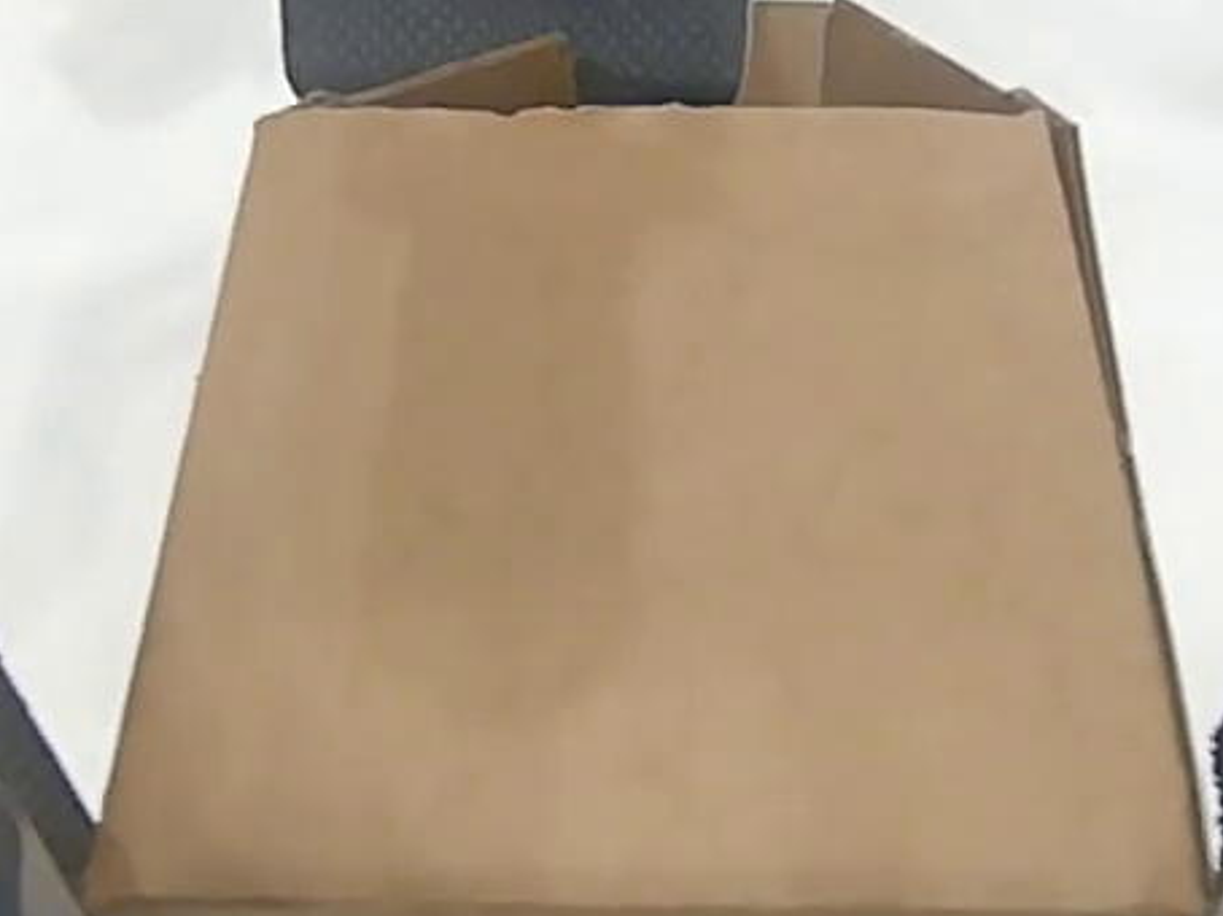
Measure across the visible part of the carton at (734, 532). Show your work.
True size ≈ 8.0 cm
Endpoints: (167, 526), (1145, 538)
Size in pixels = √((1145 - 167)² + (538 - 526)²) = 978 px
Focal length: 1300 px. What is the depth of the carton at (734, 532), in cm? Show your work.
Distance = focal length × true size / size in pixels = 1300 × 8.0 / 978 = 10.6 cm
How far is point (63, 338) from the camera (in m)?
0.219
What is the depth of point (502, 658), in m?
0.099
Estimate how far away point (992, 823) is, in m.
0.091
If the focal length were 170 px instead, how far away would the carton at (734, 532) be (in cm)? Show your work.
Distance = focal length × true size / size in pixels = 170 × 8.0 / 978 = 1.4 cm
